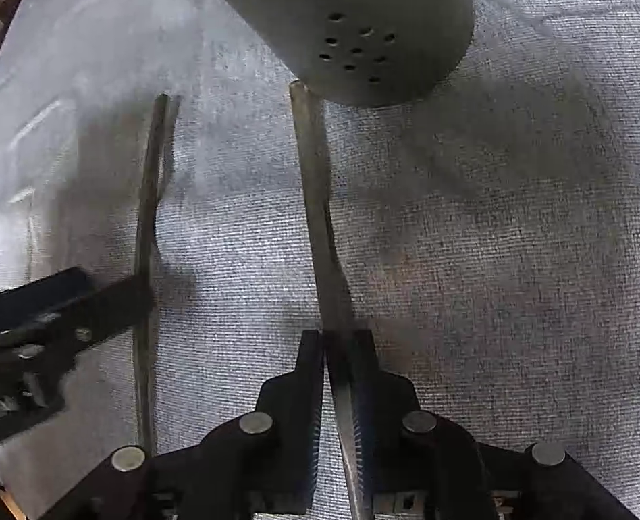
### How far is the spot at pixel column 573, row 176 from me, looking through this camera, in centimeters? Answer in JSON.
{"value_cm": 10.3}

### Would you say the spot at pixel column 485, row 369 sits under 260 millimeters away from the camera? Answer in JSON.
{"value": true}

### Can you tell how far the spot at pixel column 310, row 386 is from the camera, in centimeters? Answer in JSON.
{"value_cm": 9.7}

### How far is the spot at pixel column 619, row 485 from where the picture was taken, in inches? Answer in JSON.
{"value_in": 3.3}

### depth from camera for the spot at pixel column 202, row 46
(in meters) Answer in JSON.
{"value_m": 0.180}

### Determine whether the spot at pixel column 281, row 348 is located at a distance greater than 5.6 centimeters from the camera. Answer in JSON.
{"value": true}

